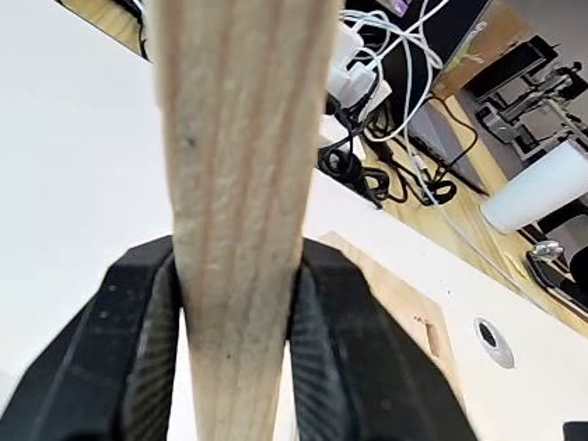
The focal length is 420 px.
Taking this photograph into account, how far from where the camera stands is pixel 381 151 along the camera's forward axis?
684 millimetres

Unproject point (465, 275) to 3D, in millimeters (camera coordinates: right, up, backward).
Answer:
(215, -70, -574)

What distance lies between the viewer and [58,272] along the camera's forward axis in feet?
0.696

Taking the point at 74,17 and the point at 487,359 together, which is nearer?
the point at 74,17

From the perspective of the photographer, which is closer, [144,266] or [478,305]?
[144,266]

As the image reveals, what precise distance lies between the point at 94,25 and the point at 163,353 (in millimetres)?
422

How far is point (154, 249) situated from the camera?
83 mm

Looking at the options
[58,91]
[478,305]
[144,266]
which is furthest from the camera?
[478,305]

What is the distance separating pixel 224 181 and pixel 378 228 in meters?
0.448

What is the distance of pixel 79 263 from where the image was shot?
224 millimetres

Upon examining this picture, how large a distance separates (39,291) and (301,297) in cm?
17.7

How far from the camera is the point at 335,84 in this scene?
1.892ft

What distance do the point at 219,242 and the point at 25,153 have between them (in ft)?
0.768

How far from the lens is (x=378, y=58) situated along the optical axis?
22.62 inches

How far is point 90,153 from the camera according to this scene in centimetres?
28.0

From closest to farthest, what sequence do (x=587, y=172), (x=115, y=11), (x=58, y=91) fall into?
(x=58, y=91) < (x=115, y=11) < (x=587, y=172)

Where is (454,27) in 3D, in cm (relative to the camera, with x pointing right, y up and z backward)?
(24.6, 30.0, -71.7)

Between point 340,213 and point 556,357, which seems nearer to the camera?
point 340,213

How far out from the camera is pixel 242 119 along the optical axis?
0.062 m

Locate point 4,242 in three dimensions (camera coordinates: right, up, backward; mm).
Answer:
(-150, -11, -203)

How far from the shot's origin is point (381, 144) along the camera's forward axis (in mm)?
693

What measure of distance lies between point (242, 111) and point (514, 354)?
548 millimetres

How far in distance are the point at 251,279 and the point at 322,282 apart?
0.013 meters
